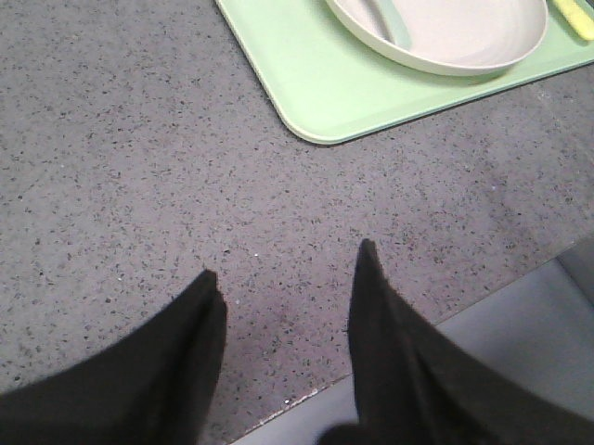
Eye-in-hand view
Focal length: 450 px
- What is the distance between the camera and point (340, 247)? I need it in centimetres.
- 30 centimetres
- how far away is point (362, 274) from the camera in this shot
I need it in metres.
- 0.13 metres
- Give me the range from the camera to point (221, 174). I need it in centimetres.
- 31 centimetres
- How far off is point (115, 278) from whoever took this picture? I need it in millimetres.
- 265 millimetres
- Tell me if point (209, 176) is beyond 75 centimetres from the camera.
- no
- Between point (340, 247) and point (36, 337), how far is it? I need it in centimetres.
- 18 centimetres
